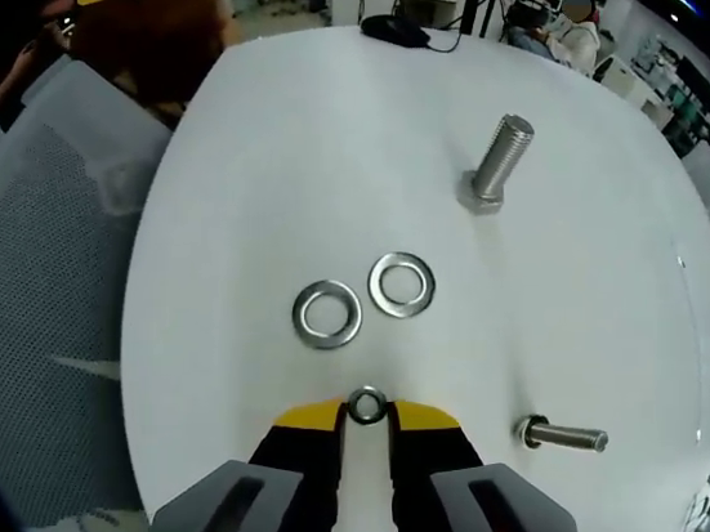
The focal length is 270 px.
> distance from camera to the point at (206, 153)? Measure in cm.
19.3 cm
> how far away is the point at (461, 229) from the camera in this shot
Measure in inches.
6.3 in
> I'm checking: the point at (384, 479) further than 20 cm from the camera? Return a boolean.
false
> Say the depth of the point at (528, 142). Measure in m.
0.111 m
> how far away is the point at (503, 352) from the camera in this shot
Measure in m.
0.128 m
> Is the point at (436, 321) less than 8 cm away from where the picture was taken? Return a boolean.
false
